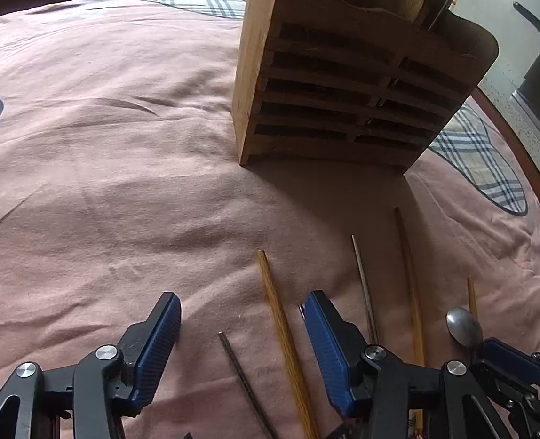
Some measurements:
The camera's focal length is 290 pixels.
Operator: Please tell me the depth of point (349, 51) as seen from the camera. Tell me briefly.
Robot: The camera is 122 mm from point (349, 51).
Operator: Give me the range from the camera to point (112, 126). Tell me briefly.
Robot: 170 mm.
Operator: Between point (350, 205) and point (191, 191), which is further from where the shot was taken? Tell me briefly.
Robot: The farther one is point (350, 205).
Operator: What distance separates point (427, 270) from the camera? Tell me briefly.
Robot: Approximately 177 mm.
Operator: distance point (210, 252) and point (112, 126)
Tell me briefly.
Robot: It's about 114 mm.
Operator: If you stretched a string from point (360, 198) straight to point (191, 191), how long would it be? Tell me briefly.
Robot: Close to 111 mm.
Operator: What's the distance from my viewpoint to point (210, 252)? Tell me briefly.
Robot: Approximately 146 mm.
